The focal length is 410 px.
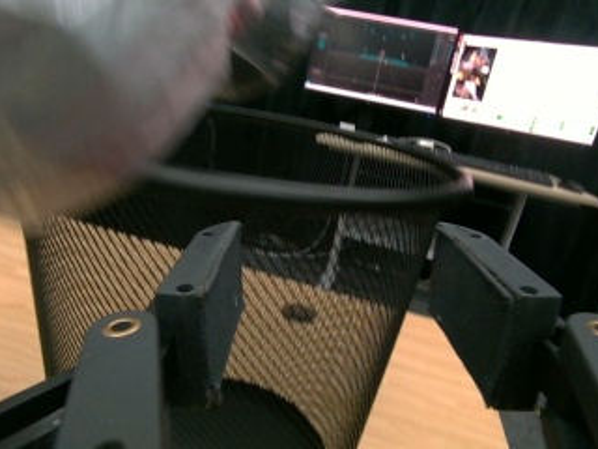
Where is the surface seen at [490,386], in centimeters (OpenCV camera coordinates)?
(3.6, 3.1, 7.6)

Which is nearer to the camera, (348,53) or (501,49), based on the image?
(501,49)

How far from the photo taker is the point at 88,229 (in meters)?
0.173

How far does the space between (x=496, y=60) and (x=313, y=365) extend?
5.804 ft

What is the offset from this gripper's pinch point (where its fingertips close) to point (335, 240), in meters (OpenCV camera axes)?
(0.005, 0.000, 0.056)

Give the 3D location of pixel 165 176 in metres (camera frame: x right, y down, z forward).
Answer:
(-0.049, -0.018, 0.150)

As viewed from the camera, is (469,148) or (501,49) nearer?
(501,49)

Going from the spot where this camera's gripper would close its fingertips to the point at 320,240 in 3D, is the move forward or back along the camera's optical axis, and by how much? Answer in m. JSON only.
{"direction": "forward", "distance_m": 0.054}

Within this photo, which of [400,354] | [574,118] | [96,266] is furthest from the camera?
[574,118]

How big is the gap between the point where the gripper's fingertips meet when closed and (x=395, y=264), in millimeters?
80

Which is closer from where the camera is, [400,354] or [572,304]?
[400,354]

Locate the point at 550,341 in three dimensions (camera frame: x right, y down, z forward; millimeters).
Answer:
(44, 21, 71)

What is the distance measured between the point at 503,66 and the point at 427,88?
0.301m

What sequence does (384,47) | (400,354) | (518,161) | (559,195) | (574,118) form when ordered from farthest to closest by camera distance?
(518,161) → (384,47) → (574,118) → (559,195) → (400,354)

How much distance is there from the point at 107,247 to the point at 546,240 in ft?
7.117

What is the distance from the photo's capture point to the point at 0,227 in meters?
0.635

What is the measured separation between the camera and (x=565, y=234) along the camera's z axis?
190.3 centimetres

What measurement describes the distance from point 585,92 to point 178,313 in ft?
6.037

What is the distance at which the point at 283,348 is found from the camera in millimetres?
196

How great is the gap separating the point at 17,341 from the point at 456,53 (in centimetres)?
177.7

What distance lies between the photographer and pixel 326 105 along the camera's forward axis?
2106 mm

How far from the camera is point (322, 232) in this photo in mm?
163

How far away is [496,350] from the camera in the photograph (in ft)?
0.245

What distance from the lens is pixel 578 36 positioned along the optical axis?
1.716 metres

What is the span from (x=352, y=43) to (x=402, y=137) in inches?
20.01

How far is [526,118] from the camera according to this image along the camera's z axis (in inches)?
62.78

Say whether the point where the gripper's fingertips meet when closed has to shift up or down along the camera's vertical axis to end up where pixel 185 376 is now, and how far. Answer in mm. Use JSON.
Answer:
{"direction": "down", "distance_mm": 20}
